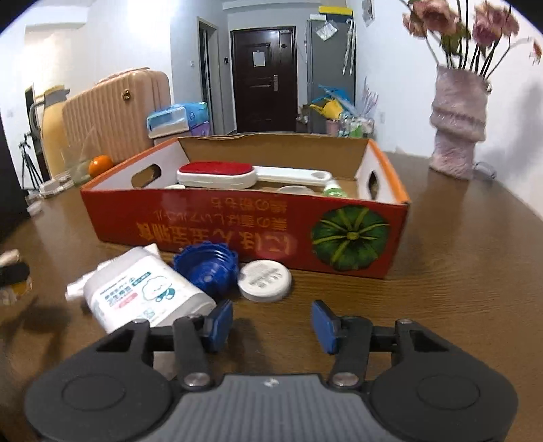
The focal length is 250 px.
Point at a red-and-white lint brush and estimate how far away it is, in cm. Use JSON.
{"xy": [217, 173], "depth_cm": 33.8}
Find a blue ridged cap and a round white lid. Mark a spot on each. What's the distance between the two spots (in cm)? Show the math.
Blue ridged cap: pixel (206, 269), depth ~ 18.3 cm
Round white lid: pixel (264, 281), depth ~ 18.8 cm
Offset in the image plane ~ 4.4 cm
Depth offset = 18.8 - 18.3 = 0.5 cm
Distance = sqrt(offset in the image plane**2 + depth offset**2) = sqrt(4.4**2 + 0.5**2) = 4.4 cm
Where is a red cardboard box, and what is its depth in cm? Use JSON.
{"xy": [237, 231], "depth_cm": 19.9}
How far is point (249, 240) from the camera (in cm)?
20.2
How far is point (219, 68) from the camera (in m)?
3.34
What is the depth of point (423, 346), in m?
0.07
